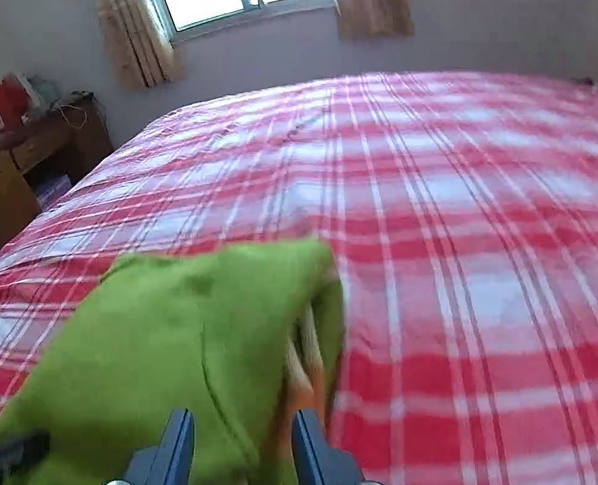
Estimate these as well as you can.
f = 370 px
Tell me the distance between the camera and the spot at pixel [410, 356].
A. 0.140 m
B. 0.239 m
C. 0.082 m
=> B. 0.239 m
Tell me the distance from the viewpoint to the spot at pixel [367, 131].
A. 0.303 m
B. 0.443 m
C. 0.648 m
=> C. 0.648 m
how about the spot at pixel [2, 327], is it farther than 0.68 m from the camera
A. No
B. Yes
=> A. No
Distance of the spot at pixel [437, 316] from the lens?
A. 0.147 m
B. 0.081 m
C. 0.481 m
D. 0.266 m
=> D. 0.266 m
